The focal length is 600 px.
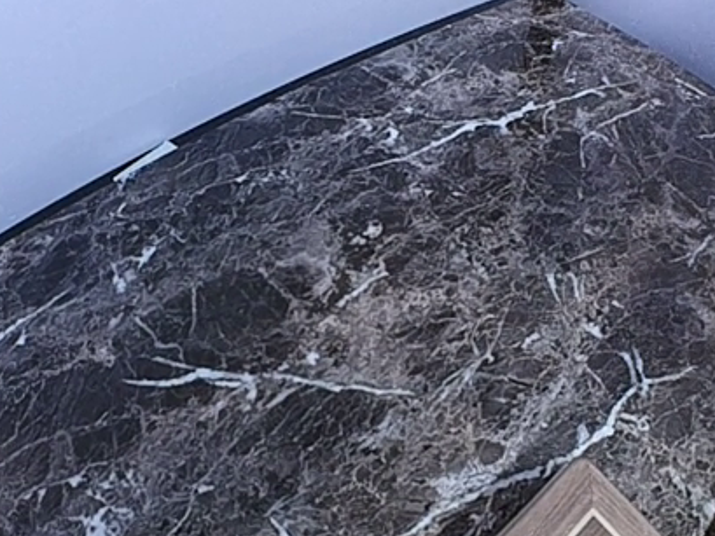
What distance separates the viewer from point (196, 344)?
35.6cm

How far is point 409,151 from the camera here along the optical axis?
47.2 centimetres

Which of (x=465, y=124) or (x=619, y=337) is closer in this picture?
(x=619, y=337)

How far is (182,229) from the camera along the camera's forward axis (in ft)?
1.36

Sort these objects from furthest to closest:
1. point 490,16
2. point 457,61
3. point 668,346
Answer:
1. point 490,16
2. point 457,61
3. point 668,346

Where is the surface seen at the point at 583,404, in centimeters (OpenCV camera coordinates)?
(13.8, 7.9, 34.0)

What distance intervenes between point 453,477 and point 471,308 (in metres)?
0.11

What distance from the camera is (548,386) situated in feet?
1.14

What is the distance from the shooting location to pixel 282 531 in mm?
288

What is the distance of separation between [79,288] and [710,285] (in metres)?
0.46

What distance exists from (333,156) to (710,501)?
1.188ft

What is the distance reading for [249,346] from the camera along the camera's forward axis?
1.169ft

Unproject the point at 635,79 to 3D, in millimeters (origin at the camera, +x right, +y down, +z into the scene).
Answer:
(294, -196, 566)

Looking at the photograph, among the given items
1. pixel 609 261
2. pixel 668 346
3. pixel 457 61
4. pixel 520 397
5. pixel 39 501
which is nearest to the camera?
pixel 39 501

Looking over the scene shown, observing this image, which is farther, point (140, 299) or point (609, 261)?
point (609, 261)

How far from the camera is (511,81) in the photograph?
544 millimetres

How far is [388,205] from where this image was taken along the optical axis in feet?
1.42

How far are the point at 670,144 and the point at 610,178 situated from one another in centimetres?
9.8

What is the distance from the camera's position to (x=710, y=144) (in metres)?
0.51

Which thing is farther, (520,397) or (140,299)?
(140,299)

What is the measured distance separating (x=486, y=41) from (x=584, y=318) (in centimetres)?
33.9

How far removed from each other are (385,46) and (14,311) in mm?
421

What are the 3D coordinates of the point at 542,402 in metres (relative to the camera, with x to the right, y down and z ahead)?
(0.111, 0.078, 0.340)
